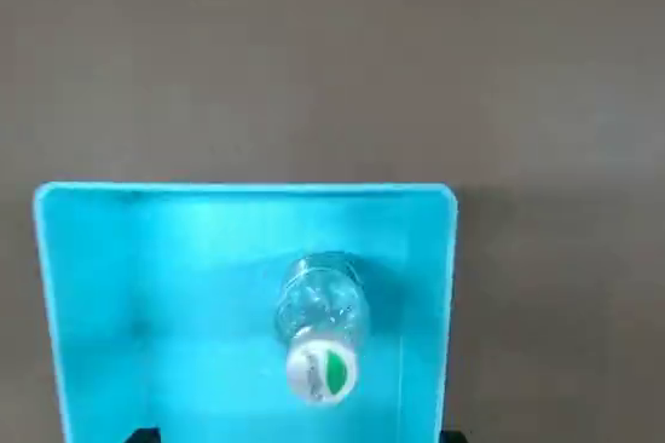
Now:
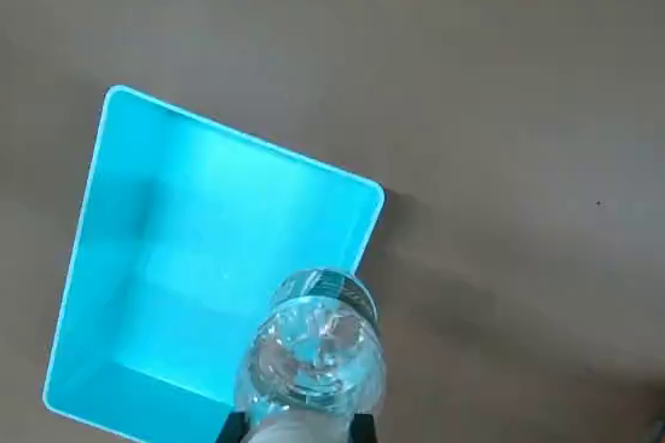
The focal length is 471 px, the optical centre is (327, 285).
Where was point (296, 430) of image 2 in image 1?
moved
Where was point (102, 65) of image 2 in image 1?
[28, 174]
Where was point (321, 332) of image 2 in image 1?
moved
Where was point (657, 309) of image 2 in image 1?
out of view
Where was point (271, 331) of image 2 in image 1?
moved
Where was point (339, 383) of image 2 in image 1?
moved
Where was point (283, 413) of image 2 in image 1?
moved
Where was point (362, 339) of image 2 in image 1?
moved
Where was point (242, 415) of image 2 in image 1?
on the gripper
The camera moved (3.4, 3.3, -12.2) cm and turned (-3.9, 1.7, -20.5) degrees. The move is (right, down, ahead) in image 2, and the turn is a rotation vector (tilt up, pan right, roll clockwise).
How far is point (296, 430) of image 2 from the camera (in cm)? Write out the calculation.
In image 1: it moved, so can't triangulate
Estimated depth: about 12.6 cm
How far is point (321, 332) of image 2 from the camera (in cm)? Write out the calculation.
In image 1: it moved, so can't triangulate
Estimated depth: about 18.5 cm
